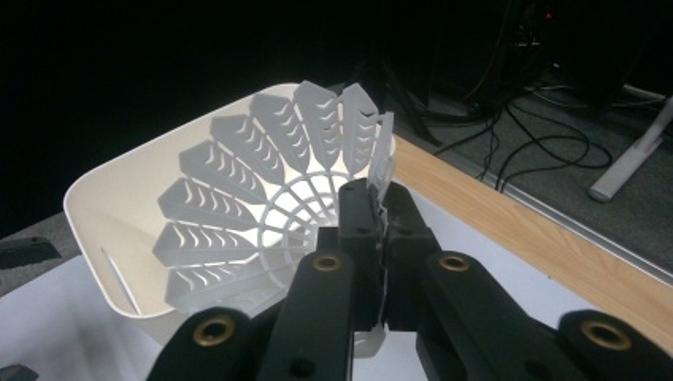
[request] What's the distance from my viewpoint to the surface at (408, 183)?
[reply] around 511 mm
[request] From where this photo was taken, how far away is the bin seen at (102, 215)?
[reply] around 322 mm
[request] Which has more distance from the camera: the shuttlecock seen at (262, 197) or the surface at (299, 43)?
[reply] the surface at (299, 43)
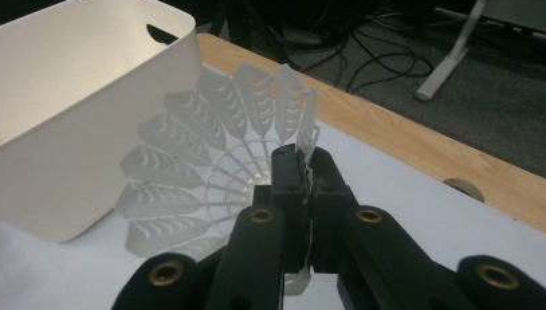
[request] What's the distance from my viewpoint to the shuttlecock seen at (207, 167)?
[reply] around 165 mm
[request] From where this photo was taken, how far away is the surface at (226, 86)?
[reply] around 156 mm
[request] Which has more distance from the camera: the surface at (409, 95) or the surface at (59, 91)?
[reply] the surface at (409, 95)
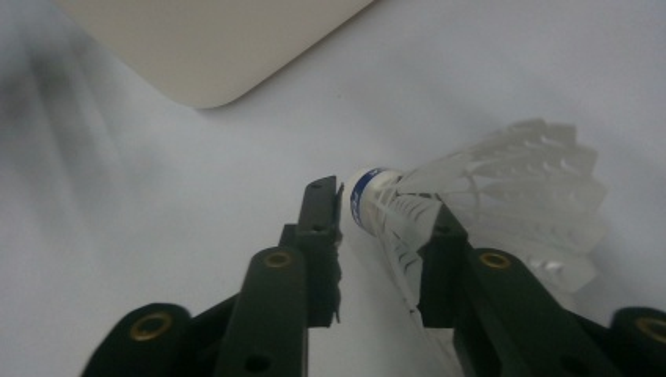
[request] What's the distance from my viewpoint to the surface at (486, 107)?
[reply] around 154 mm
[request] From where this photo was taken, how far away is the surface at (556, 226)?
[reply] around 109 mm
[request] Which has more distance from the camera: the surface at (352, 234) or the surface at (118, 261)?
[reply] the surface at (118, 261)
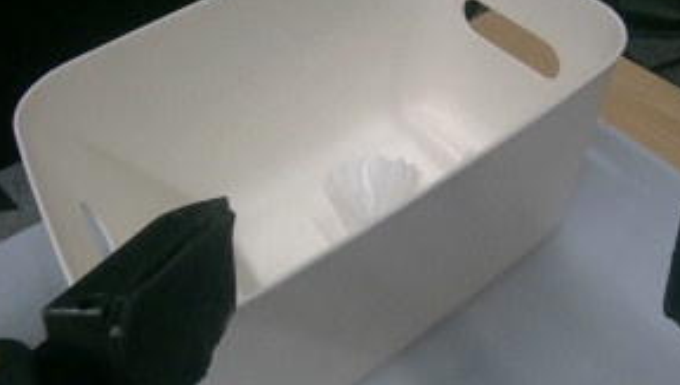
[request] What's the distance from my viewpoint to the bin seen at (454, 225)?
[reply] around 219 mm
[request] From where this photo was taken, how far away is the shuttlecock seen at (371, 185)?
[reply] around 365 mm
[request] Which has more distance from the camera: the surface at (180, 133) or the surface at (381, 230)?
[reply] the surface at (180, 133)
